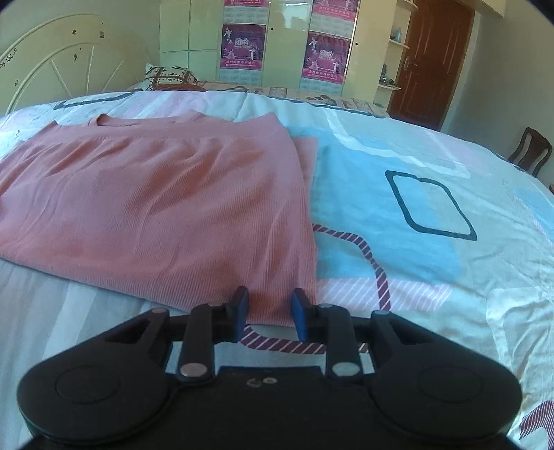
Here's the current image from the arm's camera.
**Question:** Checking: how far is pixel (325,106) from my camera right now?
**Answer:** Depth: 45.7 centimetres.

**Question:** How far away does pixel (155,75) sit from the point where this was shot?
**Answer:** Depth: 127.7 centimetres.

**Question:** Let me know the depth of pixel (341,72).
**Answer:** It's about 194.8 centimetres away.

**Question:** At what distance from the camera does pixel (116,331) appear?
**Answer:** Depth: 7.0 centimetres.

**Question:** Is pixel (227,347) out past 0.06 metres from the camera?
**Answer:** yes

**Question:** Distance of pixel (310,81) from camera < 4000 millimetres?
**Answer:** yes

